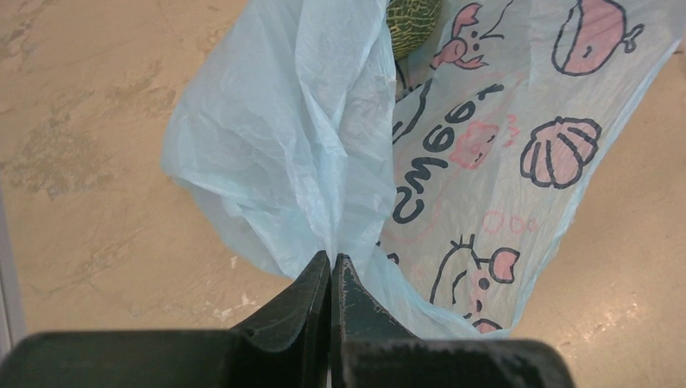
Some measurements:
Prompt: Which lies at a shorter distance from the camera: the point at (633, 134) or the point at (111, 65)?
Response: the point at (633, 134)

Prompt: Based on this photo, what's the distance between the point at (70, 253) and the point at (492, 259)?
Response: 39.5cm

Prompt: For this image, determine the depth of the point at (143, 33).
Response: 42.3cm

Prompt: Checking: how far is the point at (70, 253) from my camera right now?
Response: 37.4cm

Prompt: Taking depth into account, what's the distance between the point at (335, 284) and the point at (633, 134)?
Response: 34.8cm

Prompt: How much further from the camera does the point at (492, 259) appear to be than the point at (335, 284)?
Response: 10.2cm

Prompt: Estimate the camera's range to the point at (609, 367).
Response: 28.7cm

